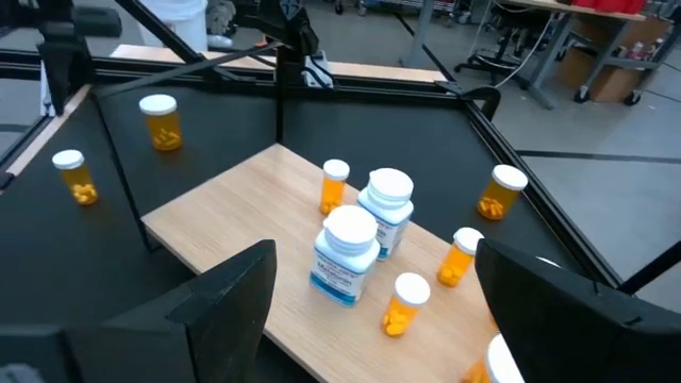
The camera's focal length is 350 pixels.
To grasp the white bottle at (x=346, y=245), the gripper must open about 0.05 m.
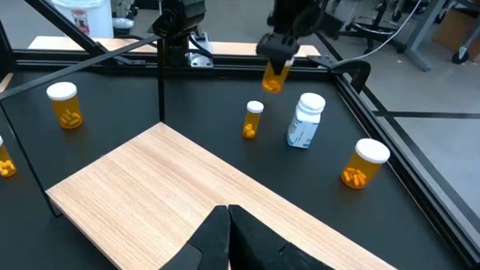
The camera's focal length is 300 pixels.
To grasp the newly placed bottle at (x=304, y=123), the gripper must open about 0.04 m.
